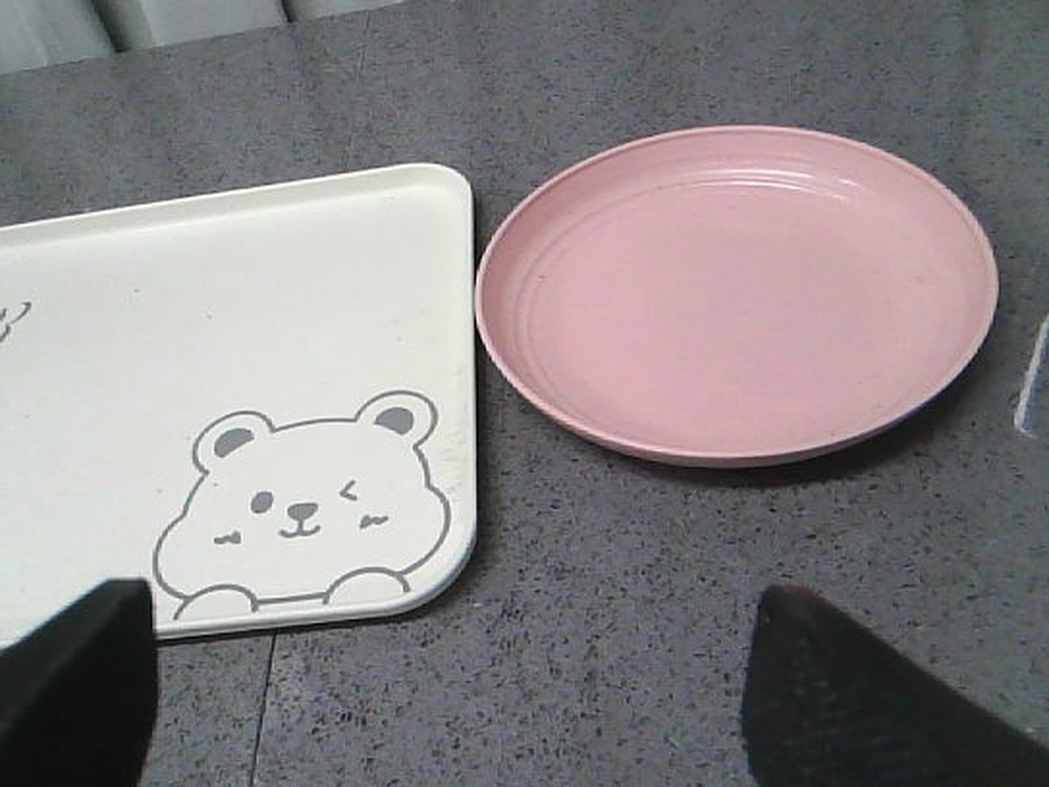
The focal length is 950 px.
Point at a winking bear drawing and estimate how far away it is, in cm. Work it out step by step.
Location: (326, 510)
Edges: (170, 522), (436, 488)
Apparent size = √((436 - 170)² + (522 - 488)²) = 268 px
Real size ≈ 10.9 cm
Depth = focal length × real size / apparent size = 950 × 10.9 / 268 = 38.6 cm
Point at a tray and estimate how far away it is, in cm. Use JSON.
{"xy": [205, 396], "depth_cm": 43.2}
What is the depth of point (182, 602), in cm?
35.8
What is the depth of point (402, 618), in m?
0.339
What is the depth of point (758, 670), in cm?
11.9
